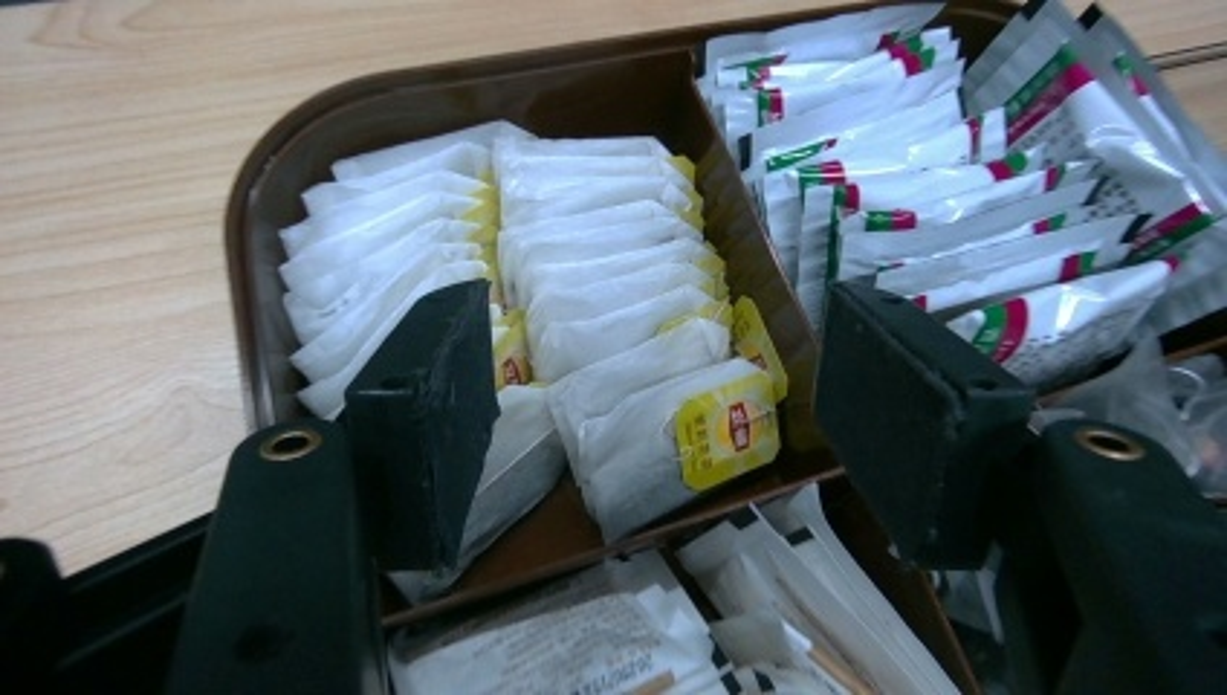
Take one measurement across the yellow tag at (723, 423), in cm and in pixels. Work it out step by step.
Physical size ≈ 2.4 cm
Edges: (711, 393), (743, 471)
Size in the image = √((743 − 711)² + (471 − 393)²) = 84 px
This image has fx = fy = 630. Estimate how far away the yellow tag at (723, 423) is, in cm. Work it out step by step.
Depth = focal length × physical size / size in the image = 630 × 2.4 / 84 = 18.0 cm
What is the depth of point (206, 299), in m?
0.197
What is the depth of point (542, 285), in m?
0.168
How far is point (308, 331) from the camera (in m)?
0.155
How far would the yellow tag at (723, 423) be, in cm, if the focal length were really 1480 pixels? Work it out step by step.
Depth = focal length × physical size / size in the image = 1480 × 2.4 / 84 = 42.3 cm
